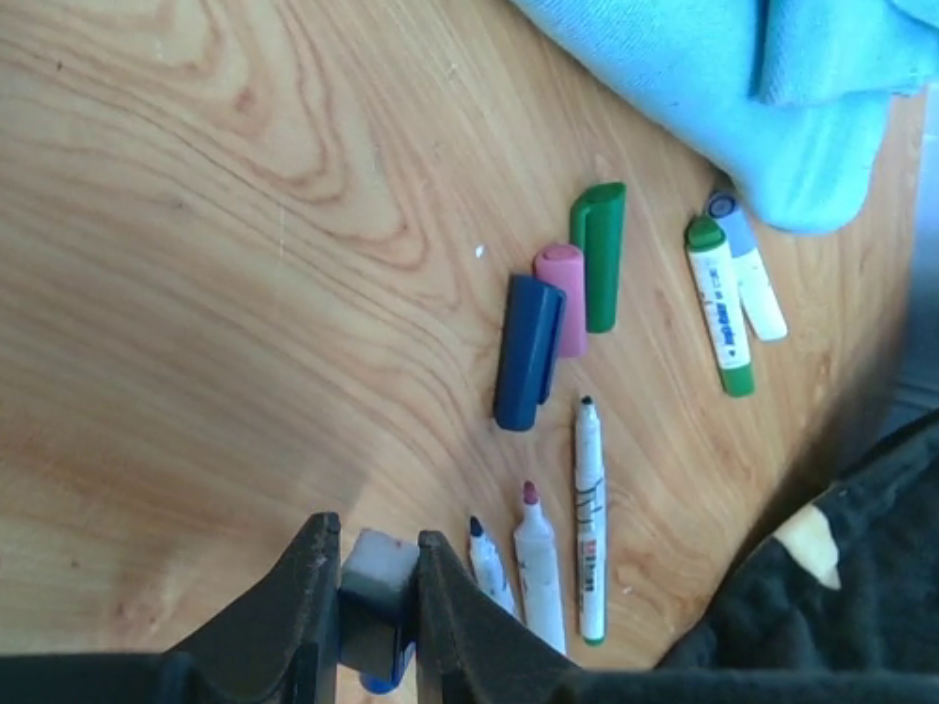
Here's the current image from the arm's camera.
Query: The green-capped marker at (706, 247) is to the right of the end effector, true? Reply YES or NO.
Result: YES.
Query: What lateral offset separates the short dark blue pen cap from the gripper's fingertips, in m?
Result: 0.038 m to the right.
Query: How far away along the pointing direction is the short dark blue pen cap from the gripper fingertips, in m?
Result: Approx. 0.067 m.
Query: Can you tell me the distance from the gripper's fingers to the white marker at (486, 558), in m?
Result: Approx. 0.077 m.
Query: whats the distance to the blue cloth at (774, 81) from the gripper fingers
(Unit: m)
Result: Approx. 0.153 m.
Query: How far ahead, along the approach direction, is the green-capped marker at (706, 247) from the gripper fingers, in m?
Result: Approx. 0.138 m.
